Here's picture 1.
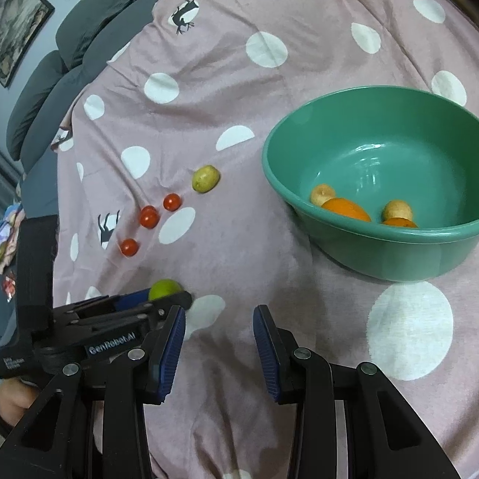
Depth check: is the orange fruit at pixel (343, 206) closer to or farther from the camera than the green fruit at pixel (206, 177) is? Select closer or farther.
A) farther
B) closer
B) closer
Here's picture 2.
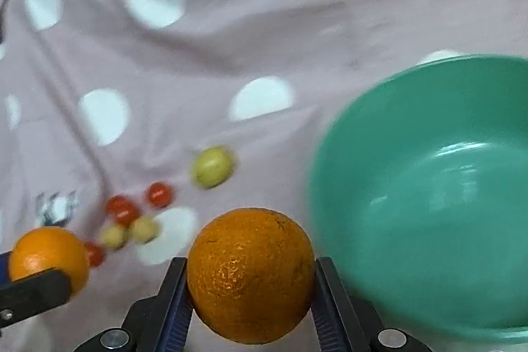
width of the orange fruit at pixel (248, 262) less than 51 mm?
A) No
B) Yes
B) Yes
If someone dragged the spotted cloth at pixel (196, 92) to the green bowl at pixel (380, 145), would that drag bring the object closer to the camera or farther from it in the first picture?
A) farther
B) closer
B) closer
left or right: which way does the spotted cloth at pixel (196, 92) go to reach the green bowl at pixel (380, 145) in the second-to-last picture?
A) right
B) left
A) right
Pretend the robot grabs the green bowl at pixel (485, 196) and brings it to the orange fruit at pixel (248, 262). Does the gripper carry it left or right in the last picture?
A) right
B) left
B) left
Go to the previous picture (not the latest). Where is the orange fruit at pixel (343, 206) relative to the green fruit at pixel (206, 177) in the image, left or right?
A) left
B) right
B) right
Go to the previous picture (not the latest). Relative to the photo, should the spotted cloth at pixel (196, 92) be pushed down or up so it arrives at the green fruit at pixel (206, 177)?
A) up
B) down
B) down
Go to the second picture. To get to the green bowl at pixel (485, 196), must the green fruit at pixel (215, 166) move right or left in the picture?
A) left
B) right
B) right
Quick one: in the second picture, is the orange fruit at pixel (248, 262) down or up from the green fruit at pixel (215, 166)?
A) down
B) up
A) down
